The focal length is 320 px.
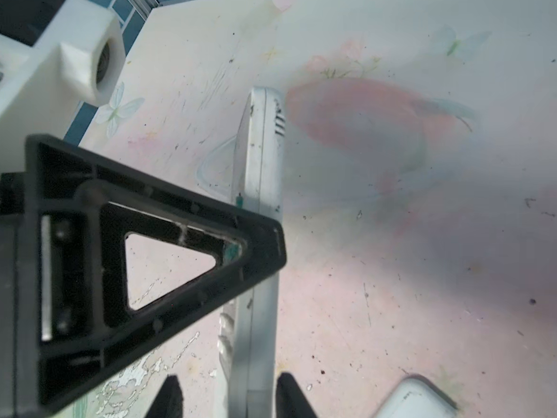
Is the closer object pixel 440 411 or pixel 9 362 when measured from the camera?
pixel 9 362

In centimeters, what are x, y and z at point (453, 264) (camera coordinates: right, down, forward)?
(12.1, 3.7, 25.4)

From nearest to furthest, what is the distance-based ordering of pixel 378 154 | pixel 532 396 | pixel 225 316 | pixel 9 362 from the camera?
pixel 9 362 < pixel 225 316 < pixel 532 396 < pixel 378 154

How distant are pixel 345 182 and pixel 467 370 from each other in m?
0.15

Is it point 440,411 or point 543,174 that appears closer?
point 440,411

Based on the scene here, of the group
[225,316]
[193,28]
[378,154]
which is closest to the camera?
[225,316]

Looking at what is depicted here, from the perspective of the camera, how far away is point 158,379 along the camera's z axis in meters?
0.30

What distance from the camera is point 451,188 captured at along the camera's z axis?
0.899ft

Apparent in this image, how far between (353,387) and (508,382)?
0.09 metres

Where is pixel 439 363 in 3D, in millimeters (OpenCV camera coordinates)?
(103, 95, 234)

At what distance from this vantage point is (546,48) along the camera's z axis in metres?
0.29

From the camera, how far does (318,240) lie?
0.971 ft

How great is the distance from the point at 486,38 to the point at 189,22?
0.42m

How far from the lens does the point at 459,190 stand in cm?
27.2

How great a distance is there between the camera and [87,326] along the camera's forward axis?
0.07m

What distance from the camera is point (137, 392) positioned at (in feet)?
1.00

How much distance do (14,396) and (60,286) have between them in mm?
23

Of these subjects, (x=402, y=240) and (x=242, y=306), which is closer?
(x=242, y=306)

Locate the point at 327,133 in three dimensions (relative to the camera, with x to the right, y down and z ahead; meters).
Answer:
(0.047, -0.070, 0.335)

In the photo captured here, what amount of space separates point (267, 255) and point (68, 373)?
6.4cm

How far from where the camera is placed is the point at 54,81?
11.3 cm

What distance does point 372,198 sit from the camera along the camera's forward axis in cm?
29.3

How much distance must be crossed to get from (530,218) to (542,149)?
50mm
